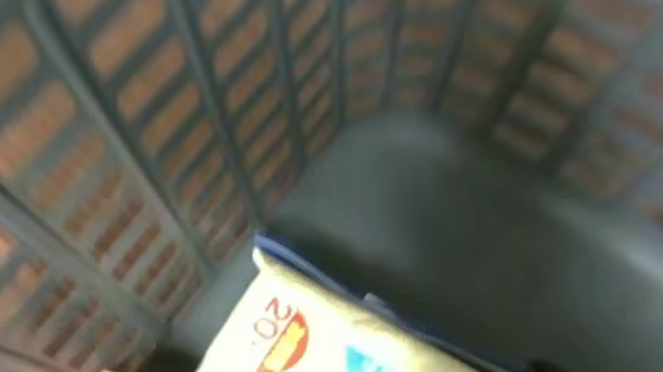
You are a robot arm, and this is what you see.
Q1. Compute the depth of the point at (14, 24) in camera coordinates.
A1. Roughly 0.12 m.

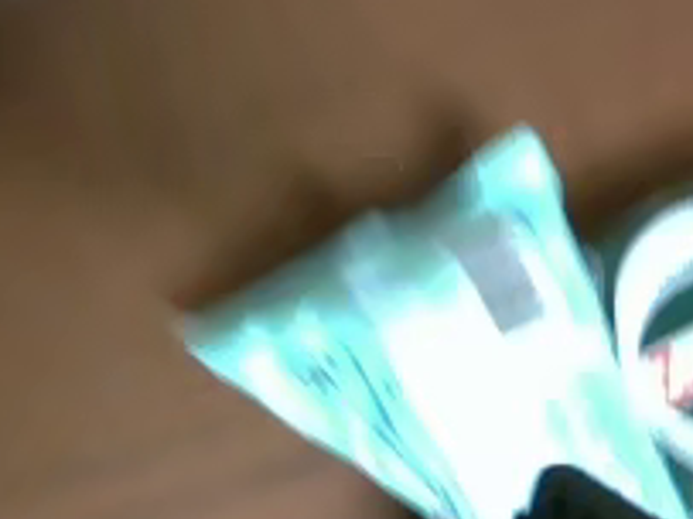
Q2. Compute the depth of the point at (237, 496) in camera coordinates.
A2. Roughly 0.24 m.

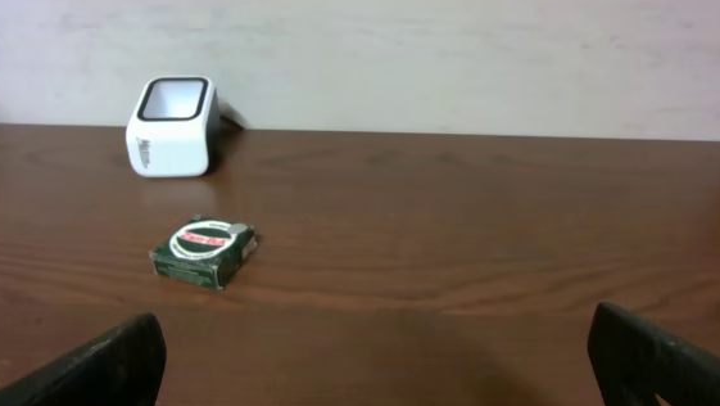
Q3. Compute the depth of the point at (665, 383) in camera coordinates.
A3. Roughly 0.07 m.

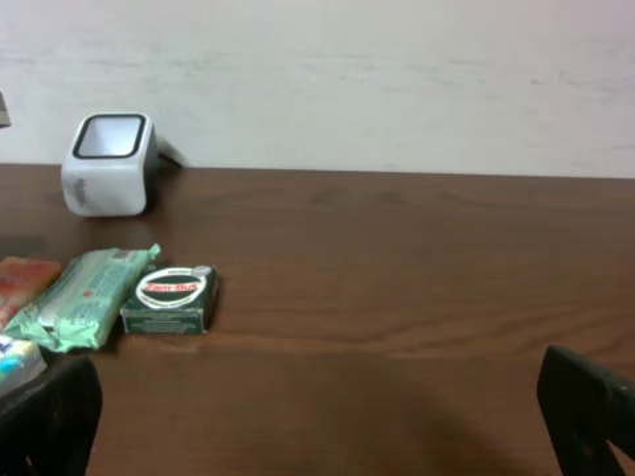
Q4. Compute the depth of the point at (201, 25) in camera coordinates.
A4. Roughly 0.52 m.

